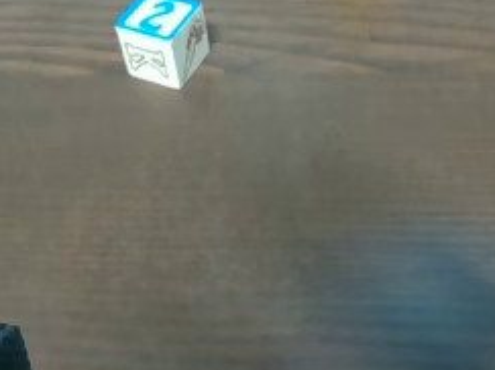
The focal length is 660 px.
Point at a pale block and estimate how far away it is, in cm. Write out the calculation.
Position in the image: (161, 27)
Edges: (117, 29), (209, 48)
Apparent size = √((209 − 117)² + (48 − 29)²) = 94 px
Real size ≈ 4.3 cm
Depth = focal length × real size ÷ apparent size = 660 × 4.3 ÷ 94 = 30.2 cm
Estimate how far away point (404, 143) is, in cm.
28.6
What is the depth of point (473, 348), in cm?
22.4
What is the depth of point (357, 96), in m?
0.304
